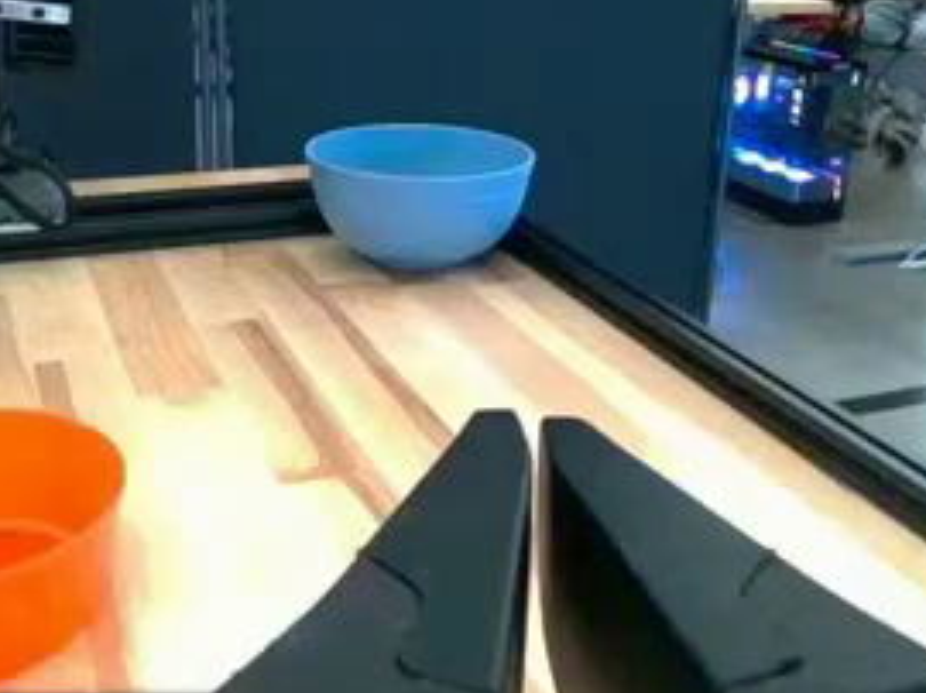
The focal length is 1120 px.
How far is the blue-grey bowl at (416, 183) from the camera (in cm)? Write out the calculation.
Physical size ≈ 13.8 cm
Edges: (317, 197), (523, 197)
Size in pixels = 523 − 317 = 206 px
Distance from the camera = focal length × physical size / size in pixels = 1120 × 13.8 / 206 = 75.0 cm
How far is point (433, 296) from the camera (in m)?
0.709
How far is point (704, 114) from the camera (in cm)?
205.0
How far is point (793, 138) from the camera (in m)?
3.935
